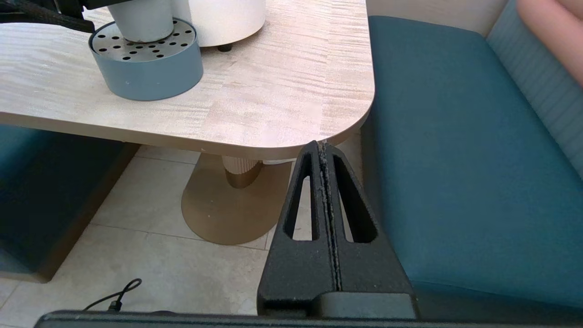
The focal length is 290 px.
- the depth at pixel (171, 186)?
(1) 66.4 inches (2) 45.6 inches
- 2
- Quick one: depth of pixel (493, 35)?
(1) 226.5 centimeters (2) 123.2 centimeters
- 2
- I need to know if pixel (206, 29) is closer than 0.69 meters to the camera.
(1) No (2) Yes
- 2
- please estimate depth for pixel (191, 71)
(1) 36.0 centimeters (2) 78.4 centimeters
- 1
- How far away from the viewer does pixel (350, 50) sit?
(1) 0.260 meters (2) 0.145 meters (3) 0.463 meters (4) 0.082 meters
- 3
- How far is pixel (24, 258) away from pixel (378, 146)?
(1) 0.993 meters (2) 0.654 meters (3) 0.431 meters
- 1
